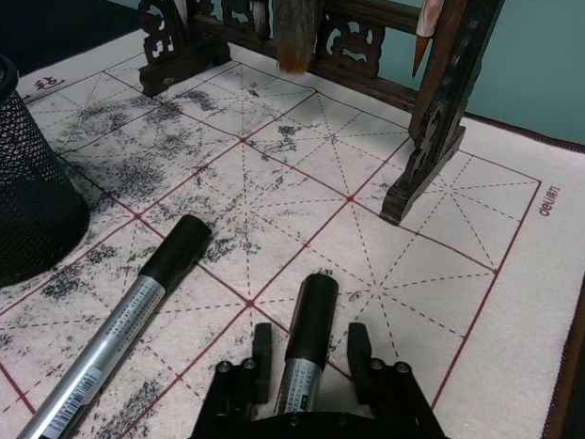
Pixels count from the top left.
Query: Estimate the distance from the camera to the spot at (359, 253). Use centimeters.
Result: 22.2
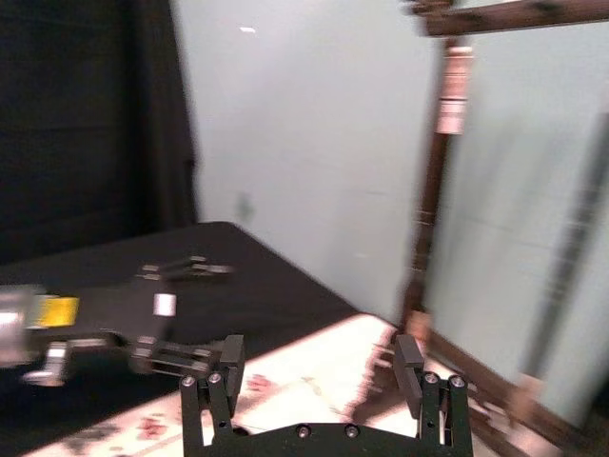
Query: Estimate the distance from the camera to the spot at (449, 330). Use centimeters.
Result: 42.9
